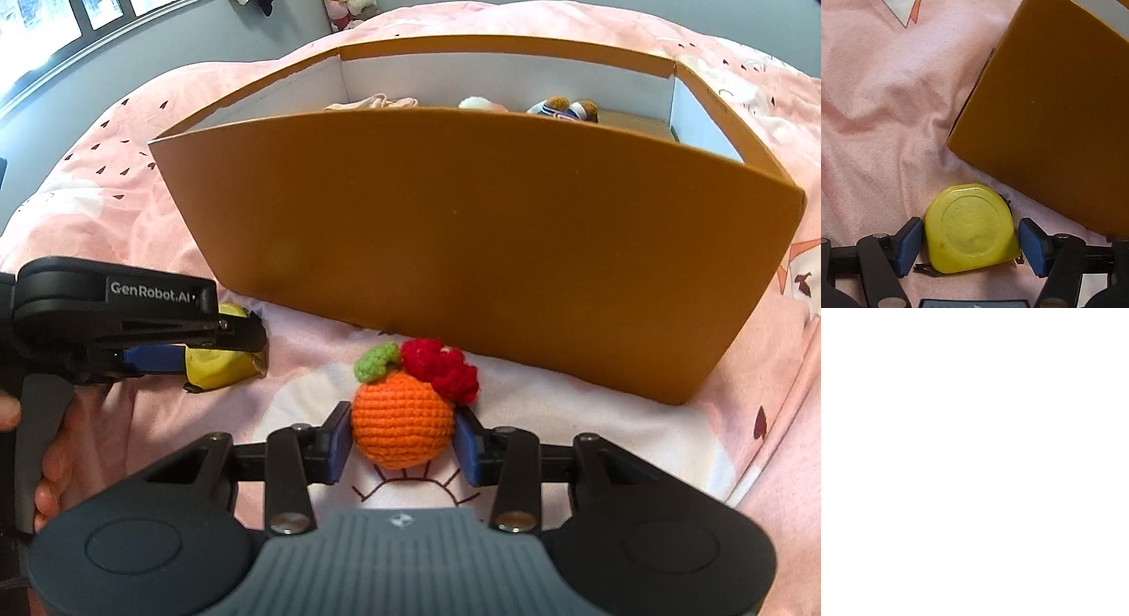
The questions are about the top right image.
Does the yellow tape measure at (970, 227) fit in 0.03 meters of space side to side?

no

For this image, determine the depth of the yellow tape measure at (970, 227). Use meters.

0.137 meters

